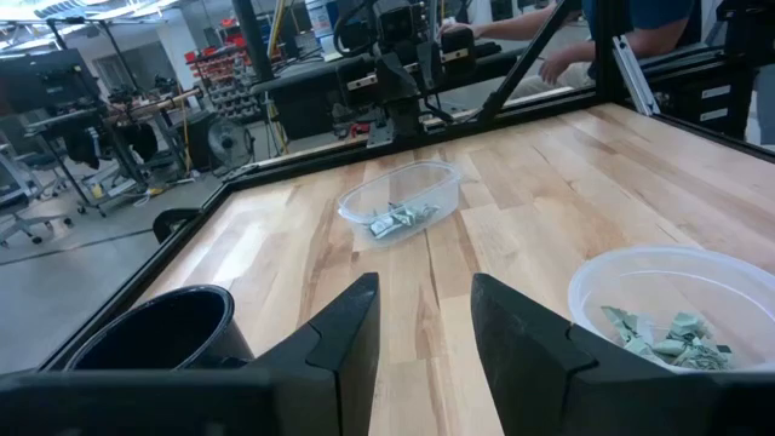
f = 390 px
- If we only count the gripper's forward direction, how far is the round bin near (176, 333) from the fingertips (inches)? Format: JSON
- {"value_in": 5.4}
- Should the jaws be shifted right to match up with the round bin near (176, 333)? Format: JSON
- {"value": false}
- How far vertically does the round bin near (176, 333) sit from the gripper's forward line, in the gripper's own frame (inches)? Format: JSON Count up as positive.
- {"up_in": -4.5}
